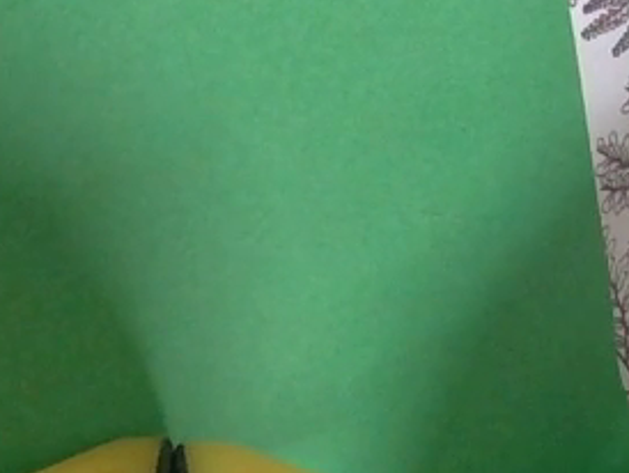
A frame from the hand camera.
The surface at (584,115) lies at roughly 12.9 cm from the camera.
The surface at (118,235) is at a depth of 8.6 cm.
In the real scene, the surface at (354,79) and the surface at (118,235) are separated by 3.3 cm, point to point.
